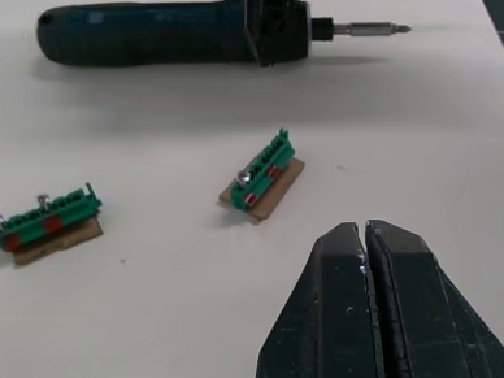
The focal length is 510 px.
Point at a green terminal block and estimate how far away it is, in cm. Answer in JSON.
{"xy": [256, 178], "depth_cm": 25.4}
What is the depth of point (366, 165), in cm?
28.5
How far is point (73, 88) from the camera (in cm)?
32.4
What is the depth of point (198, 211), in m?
0.26
